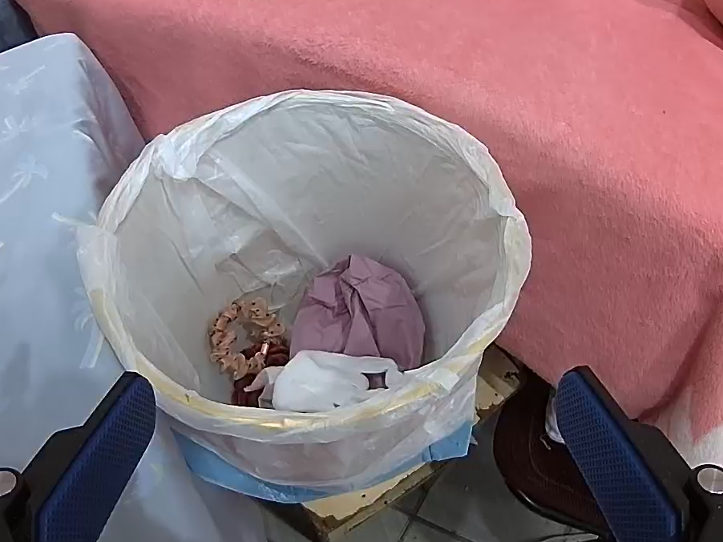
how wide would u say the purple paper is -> 0.083 metres
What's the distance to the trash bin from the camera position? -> 0.379 metres
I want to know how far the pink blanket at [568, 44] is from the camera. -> 0.377 metres
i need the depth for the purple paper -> 0.413 metres
